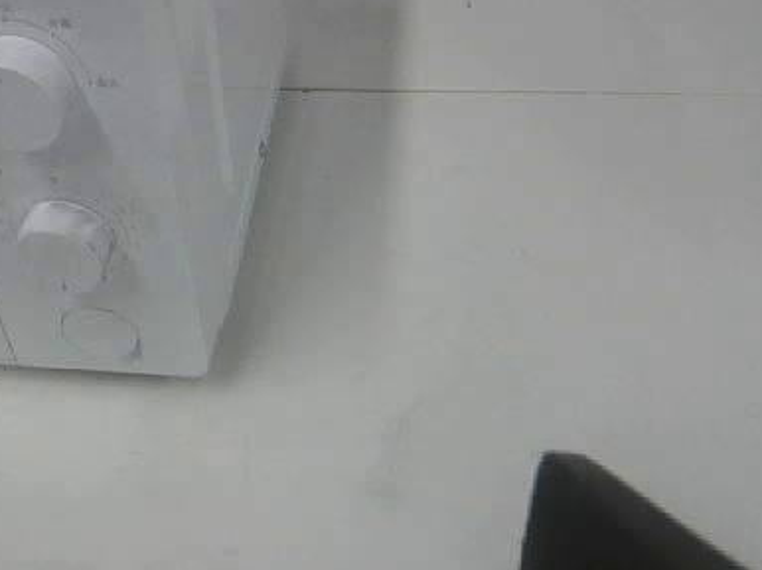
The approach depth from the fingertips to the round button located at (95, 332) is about 0.30m.
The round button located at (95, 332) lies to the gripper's left.
